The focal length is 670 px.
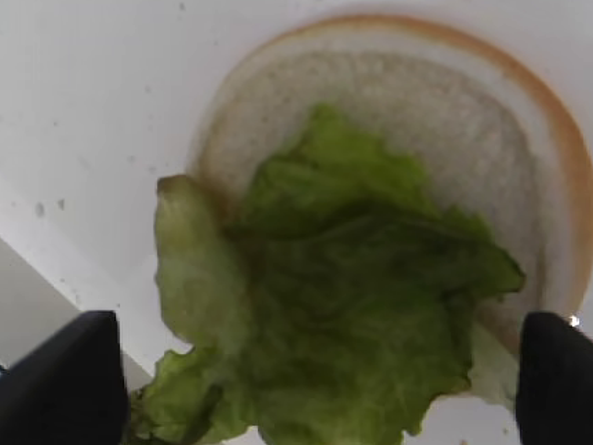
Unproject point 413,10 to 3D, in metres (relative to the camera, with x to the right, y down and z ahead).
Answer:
(0.024, -0.044, 0.137)

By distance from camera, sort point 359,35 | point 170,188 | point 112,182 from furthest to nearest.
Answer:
1. point 112,182
2. point 170,188
3. point 359,35

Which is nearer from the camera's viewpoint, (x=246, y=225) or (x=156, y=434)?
(x=246, y=225)

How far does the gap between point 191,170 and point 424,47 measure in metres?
0.061

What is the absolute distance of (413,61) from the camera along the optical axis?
12.8 centimetres

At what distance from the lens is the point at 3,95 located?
173 mm

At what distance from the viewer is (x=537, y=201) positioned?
0.437ft

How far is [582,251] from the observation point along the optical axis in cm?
13.8

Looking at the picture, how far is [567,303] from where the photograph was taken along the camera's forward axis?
0.469ft

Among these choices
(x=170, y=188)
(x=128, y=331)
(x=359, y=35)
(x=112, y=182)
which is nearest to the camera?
(x=359, y=35)

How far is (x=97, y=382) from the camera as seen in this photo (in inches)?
4.29

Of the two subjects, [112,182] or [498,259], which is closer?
[498,259]

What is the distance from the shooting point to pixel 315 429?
14.9 centimetres

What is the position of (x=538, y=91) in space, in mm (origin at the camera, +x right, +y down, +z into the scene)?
(46, -25, 127)

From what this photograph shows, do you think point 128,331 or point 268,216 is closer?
point 268,216

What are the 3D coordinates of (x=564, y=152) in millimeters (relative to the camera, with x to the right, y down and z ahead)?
(52, -14, 128)

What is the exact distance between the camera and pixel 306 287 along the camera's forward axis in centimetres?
13.3

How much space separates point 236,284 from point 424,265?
1.55 inches

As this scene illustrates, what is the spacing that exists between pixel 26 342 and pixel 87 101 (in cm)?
7.0

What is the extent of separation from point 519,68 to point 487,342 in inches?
2.32

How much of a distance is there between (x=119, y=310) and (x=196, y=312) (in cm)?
5.3

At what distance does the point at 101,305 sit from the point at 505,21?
0.134 metres

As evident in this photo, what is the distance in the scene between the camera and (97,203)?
182mm
